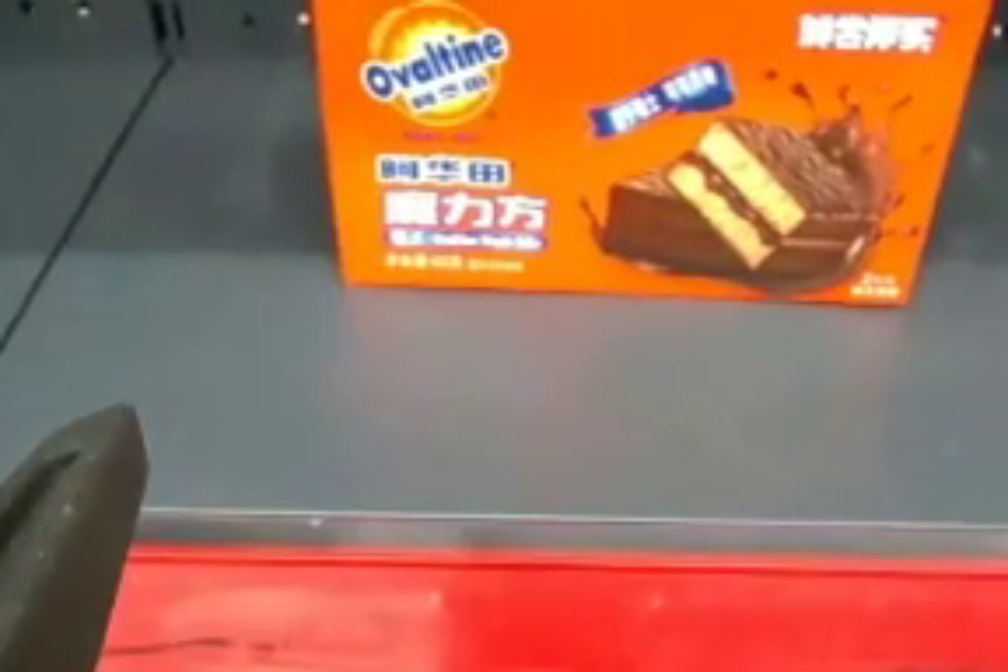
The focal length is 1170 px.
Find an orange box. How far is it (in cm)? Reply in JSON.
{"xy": [642, 99], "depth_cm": 32.6}
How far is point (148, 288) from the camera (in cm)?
36.5
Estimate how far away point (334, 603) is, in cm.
28.8
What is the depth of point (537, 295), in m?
0.37
